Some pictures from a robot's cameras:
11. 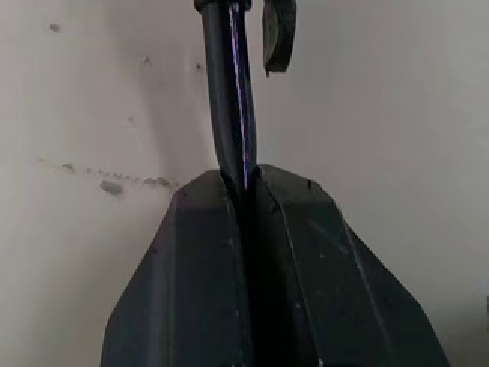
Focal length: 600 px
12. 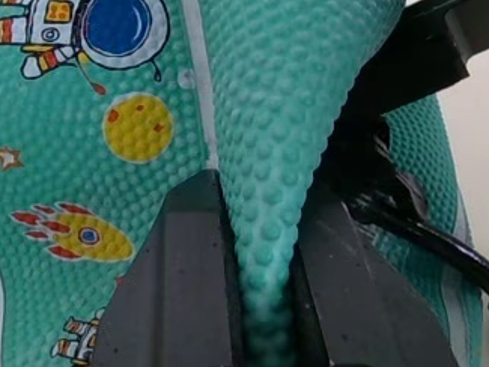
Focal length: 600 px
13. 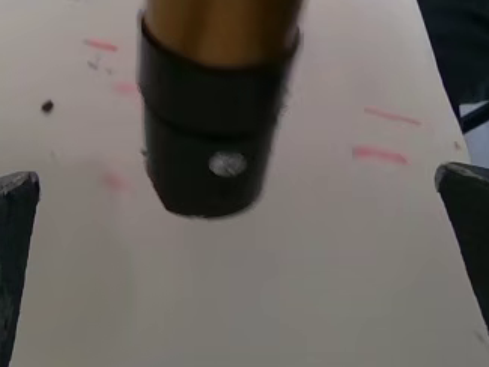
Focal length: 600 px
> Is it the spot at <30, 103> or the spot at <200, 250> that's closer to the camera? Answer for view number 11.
The spot at <200, 250>
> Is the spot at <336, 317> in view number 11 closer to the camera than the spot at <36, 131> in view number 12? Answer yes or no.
Yes
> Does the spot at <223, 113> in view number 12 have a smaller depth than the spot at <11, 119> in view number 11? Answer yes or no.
Yes
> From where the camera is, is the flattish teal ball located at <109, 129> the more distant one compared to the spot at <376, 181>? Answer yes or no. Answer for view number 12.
No
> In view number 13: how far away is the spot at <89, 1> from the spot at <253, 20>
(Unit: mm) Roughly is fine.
118 mm
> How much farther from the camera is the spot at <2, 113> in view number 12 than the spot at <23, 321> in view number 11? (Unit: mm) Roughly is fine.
21 mm
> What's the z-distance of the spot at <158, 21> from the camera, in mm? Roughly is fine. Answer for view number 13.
75 mm
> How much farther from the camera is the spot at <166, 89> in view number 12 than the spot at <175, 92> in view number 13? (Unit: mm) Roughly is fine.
29 mm
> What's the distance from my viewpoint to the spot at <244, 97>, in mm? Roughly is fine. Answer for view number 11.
93 mm
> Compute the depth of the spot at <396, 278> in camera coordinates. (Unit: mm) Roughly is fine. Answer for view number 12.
68 mm
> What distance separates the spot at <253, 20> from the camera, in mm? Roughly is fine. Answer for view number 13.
71 mm
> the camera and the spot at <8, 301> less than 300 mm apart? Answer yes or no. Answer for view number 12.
Yes
